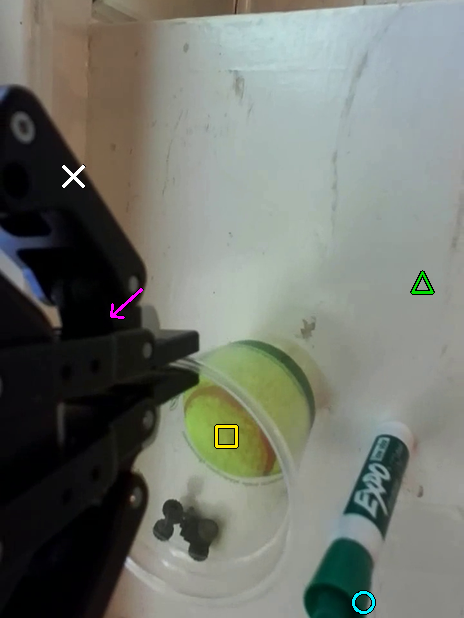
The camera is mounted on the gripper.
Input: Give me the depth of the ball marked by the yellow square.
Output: I'd say 8.1 inches.
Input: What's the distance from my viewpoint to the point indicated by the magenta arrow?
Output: Somewhere near 4.8 inches.
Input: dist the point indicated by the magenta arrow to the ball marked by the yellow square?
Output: Estimated: 4.0 inches.
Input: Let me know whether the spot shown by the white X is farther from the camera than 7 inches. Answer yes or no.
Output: No
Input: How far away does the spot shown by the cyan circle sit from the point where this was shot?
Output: Its depth is about 5.6 inches.
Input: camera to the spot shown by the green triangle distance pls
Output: That's 8.7 inches.
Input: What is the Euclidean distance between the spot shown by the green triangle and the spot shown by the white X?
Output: Estimated: 7.0 inches.
